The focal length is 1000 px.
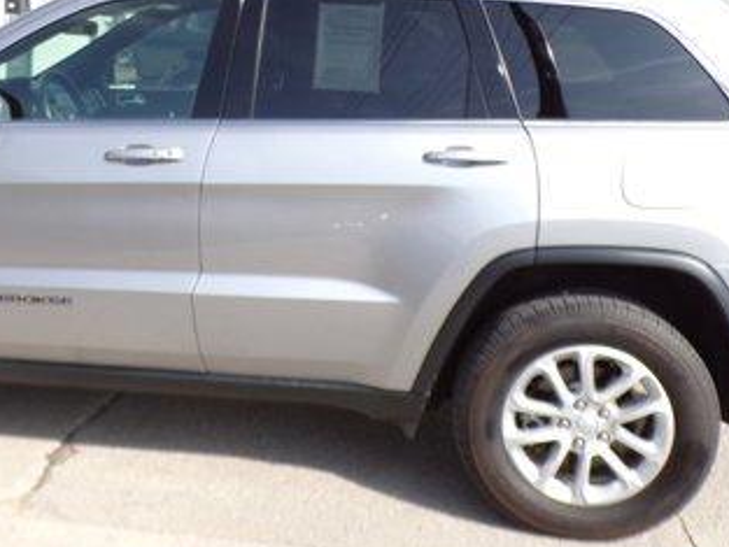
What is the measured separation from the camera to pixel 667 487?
332 centimetres

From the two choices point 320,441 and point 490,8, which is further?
point 320,441

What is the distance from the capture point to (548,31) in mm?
3247

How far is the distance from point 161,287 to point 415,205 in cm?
86

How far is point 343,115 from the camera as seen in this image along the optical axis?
3.21m

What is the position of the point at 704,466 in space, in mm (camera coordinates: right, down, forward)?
(1022, 576, 3284)

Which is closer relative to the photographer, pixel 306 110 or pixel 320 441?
pixel 306 110

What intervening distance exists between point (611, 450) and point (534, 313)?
19.5 inches

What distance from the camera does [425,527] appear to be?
3360 millimetres

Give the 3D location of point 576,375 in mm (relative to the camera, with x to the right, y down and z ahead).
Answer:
(651, 311, 3282)

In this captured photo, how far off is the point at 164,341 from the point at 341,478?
32.4 inches

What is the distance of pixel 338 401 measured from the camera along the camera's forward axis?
3353mm

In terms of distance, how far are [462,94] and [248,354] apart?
1.10 m

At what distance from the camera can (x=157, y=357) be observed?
334cm

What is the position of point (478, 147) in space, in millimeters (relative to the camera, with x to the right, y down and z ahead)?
(348, -392, 3123)

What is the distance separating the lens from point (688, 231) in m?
3.11

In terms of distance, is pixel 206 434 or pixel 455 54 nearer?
pixel 455 54

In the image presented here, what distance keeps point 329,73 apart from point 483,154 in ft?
1.89

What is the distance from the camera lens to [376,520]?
3.37 meters

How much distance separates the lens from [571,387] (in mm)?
3284

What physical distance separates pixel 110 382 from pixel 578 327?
5.07 ft
